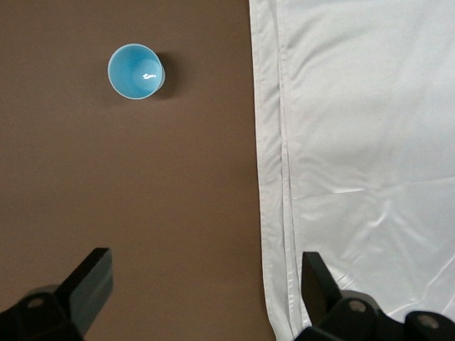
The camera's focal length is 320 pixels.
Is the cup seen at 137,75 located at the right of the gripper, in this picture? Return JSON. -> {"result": false}
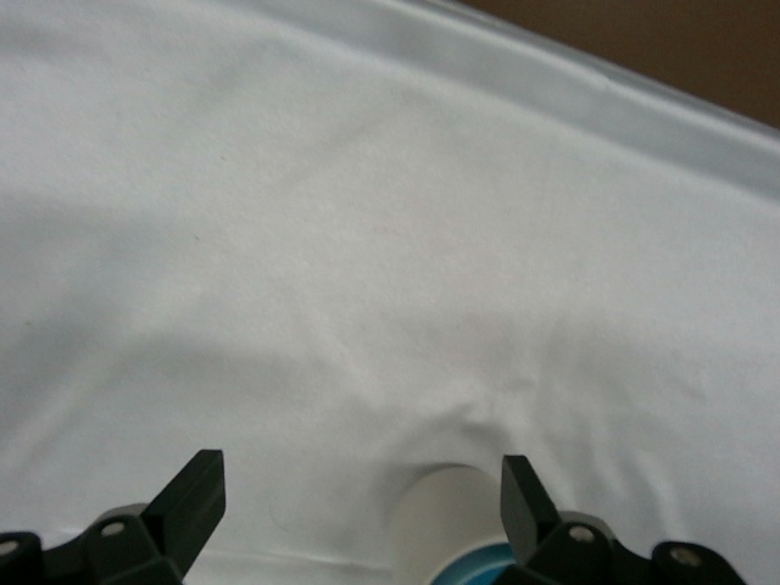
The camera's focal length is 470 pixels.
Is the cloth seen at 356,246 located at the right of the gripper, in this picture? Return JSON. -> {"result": false}
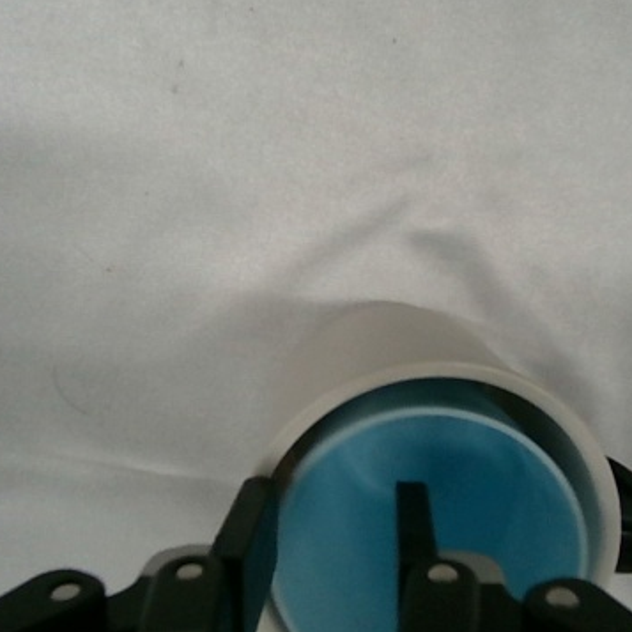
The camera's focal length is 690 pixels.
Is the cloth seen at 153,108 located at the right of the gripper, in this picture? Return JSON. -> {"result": false}
